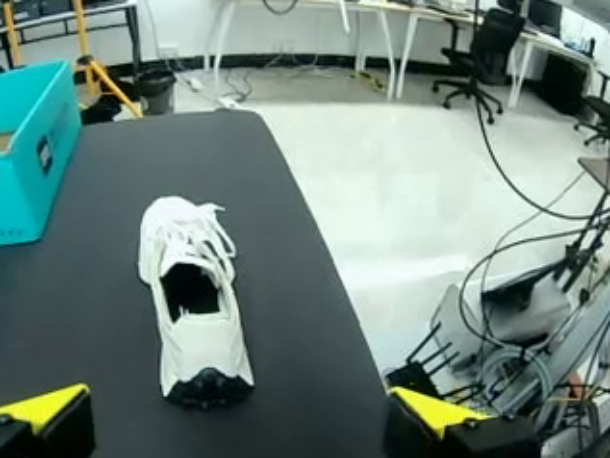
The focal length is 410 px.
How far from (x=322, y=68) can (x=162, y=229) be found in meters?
3.364

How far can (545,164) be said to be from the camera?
2.700m

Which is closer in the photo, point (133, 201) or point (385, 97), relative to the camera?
point (133, 201)

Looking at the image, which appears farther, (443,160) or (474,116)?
(474,116)

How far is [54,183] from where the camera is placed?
1.899ft

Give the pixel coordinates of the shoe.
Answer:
[191,301]

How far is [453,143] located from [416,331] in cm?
176.8

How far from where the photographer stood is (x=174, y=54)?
2.988 m

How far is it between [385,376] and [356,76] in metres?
2.893

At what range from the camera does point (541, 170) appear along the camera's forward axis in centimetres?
261.1

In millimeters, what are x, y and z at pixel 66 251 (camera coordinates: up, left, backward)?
(-28, 330, -494)

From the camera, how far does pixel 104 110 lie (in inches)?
91.39

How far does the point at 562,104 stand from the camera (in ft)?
11.973

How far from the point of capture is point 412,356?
1.176 meters

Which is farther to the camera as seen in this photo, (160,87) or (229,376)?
(160,87)

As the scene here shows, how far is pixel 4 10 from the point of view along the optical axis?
1.848 m

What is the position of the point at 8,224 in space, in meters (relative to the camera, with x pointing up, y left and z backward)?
(0.013, 0.415, -0.463)

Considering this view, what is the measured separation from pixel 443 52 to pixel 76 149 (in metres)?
3.185
